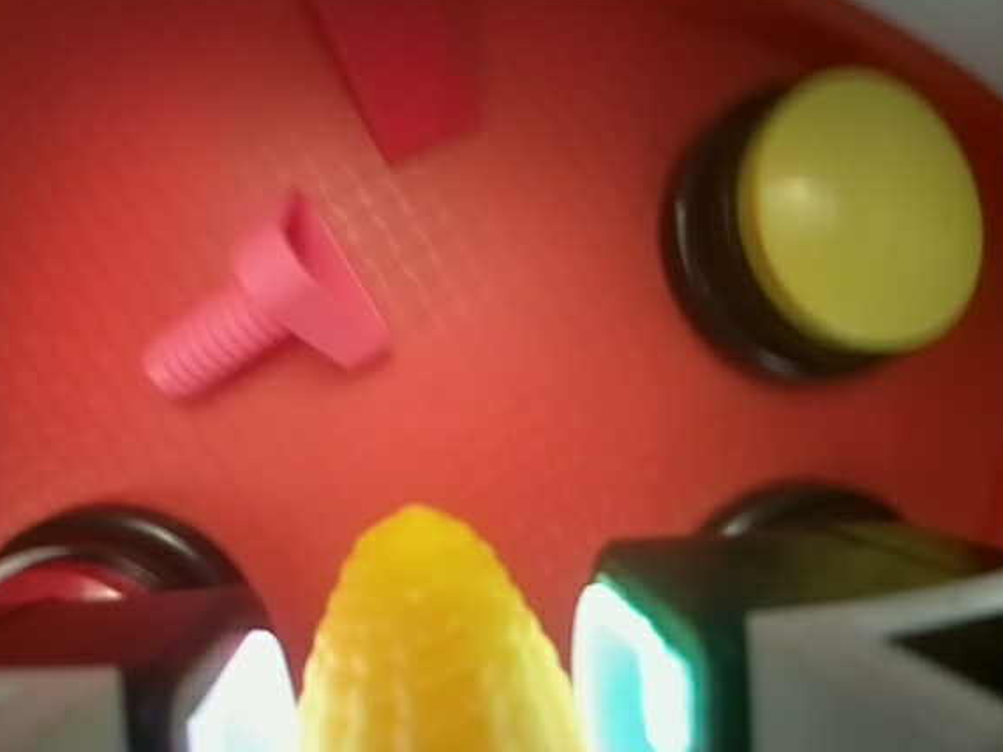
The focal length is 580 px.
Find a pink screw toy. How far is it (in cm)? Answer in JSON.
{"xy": [297, 289], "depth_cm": 12.3}
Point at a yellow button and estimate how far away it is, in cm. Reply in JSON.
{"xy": [857, 192], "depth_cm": 13.6}
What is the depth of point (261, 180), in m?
0.160
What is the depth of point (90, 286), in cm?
15.9
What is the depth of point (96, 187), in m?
0.158
